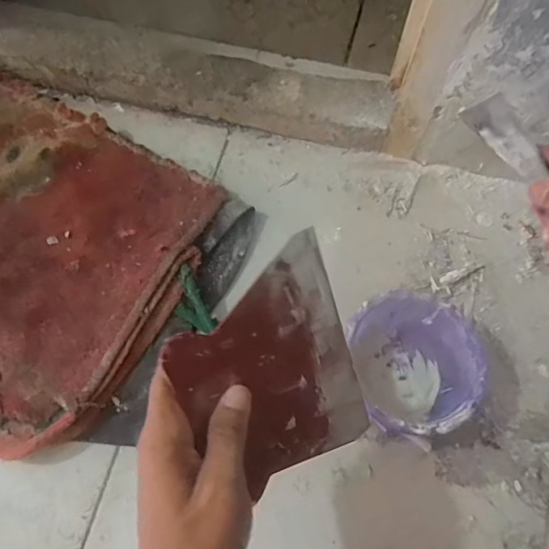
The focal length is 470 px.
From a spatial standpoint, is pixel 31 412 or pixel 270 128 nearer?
pixel 31 412

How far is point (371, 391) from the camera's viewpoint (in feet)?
1.513

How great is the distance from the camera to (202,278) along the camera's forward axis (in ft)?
1.654

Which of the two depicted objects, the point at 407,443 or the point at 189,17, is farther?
the point at 189,17

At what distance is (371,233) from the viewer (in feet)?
1.744

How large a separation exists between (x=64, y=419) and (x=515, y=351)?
44.6 cm

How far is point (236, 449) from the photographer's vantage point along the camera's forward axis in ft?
0.879

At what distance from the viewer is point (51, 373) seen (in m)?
0.455

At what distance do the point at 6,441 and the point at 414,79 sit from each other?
1.695 ft

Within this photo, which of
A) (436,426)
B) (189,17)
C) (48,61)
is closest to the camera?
(436,426)

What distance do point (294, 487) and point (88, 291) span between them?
282 millimetres

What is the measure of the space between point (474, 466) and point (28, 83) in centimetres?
65.6

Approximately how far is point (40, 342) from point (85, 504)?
0.159 m

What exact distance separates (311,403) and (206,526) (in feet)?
0.379

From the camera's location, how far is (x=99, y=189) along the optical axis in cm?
52.6

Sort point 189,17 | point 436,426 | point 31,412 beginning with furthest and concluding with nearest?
point 189,17 → point 31,412 → point 436,426

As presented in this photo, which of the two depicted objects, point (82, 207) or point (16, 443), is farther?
point (82, 207)

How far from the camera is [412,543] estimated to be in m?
0.429

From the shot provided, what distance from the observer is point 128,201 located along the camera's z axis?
0.522 metres

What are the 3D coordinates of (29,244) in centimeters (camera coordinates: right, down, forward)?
(-26.3, -3.2, 50.8)

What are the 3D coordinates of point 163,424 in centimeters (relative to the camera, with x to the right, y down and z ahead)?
(-6.2, 8.4, 26.5)

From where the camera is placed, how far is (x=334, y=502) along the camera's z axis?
43.9cm

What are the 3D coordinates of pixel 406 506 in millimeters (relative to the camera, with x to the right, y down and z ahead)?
(122, 216, 440)
